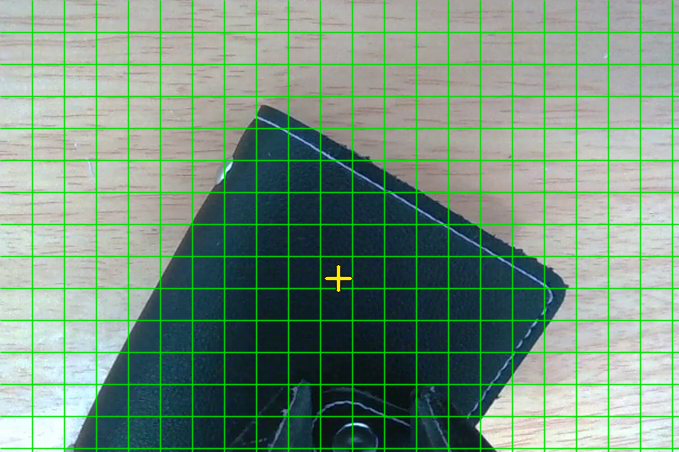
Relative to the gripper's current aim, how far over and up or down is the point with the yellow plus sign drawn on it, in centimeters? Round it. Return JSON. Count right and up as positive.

{"right_cm": 0, "up_cm": 3}

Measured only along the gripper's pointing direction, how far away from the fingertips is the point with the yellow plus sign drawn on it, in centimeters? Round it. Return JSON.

{"answer_cm": 1}

